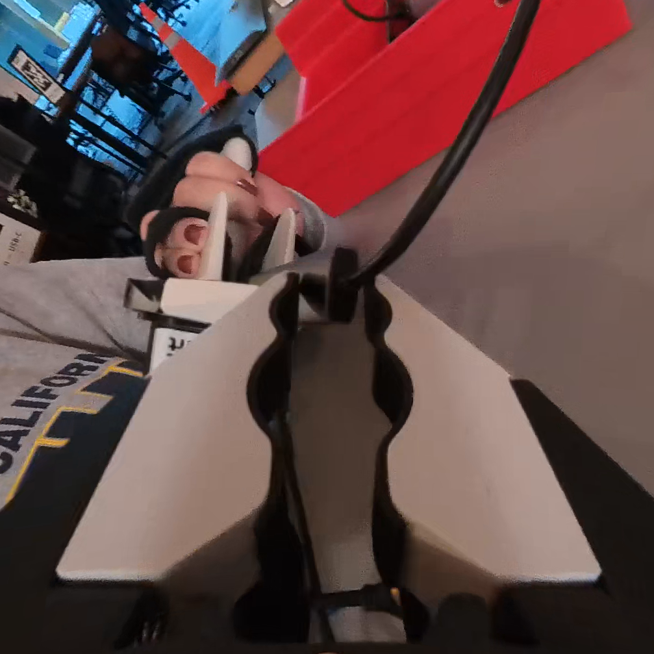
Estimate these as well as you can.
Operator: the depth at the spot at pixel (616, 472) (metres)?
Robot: Roughly 0.077 m from the viewpoint.
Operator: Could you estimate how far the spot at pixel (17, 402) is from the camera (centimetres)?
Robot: Looks like 34.5 cm.
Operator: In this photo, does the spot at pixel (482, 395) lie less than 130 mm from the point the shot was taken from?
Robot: yes
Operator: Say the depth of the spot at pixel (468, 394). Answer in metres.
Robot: It's 0.092 m away.
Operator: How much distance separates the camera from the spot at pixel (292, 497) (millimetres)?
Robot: 376 mm or so.
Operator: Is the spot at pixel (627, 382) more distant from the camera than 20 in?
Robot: no
